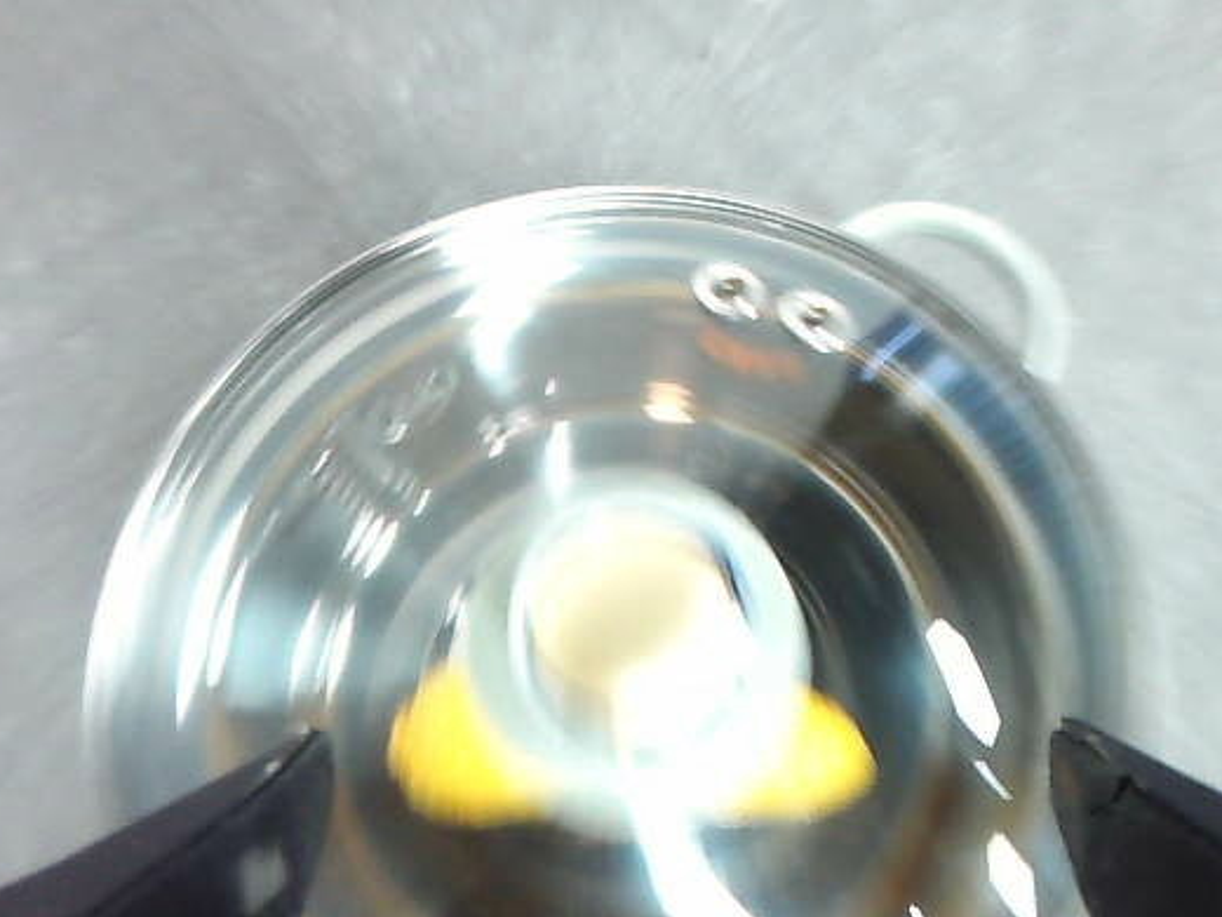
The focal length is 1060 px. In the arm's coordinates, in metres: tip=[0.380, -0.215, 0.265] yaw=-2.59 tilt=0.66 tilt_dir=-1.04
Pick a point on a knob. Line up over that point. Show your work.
Knob: at (630, 621)
Going straight down, the gripper lands at: (689, 804)
Gap right in the image: about -0.011 m
Gap up in the image: about 0.030 m
Image right, in the arm's axes = (cos(yaw), sin(yaw)) = (cos(-2.59), sin(-2.59)) = (-0.852, -0.524)
Image up, in the arm's axes = (-sin(yaw), cos(yaw)) = (0.524, -0.852)
Move = gap right * image right + gap up * image up = -0.011 * (-0.852, -0.524) + 0.030 * (0.524, -0.852) = (0.025, -0.020) m
Target = tip + move = (0.380, -0.215) + (0.025, -0.020) = (0.405, -0.235) m
Length of the move = sqrt(0.025^2 + (-0.020)^2) = 0.032 m
Lined up already (within 0.02 m)? 0.032 >= 0.02, so no
